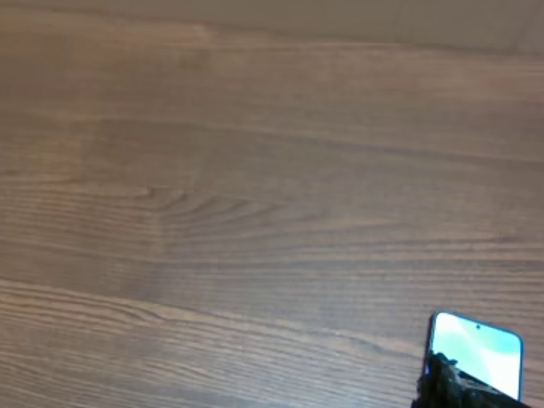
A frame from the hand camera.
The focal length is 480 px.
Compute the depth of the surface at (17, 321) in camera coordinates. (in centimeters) 41.2
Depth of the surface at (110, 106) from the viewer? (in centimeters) 54.2
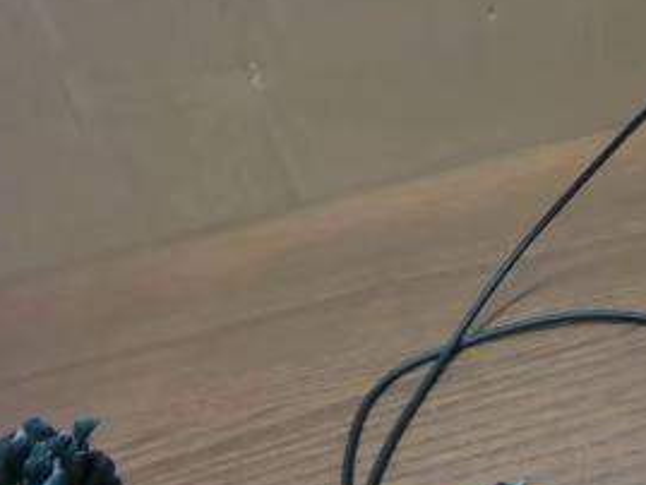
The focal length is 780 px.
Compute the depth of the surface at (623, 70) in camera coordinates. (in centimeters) 57.1
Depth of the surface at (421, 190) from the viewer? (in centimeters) 61.3
